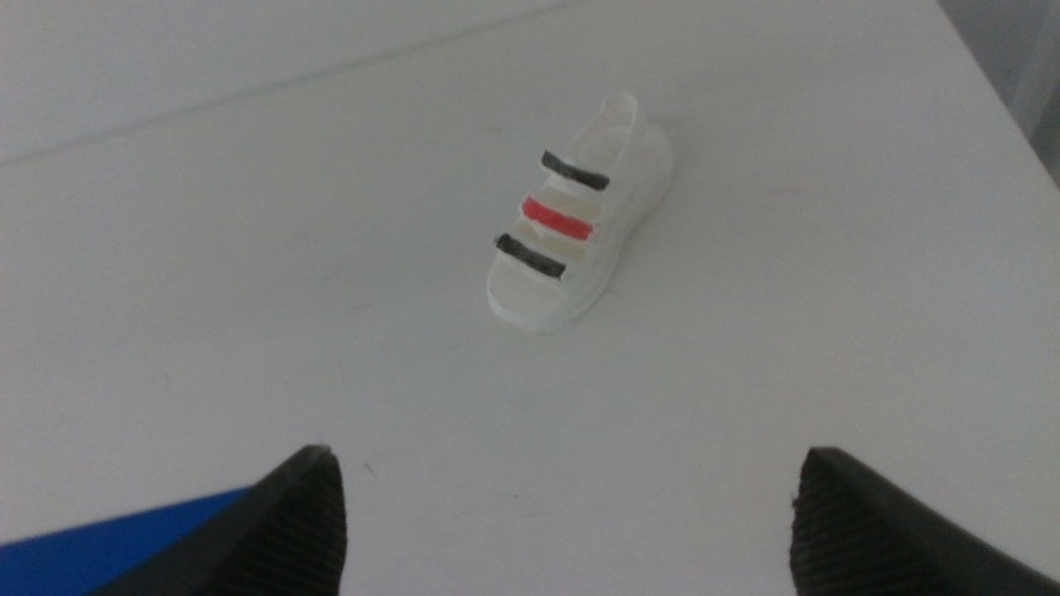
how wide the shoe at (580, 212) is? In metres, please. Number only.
0.053
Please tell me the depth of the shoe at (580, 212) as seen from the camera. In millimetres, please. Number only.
348
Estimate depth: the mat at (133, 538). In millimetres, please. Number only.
361
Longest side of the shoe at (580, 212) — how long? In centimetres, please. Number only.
12.6
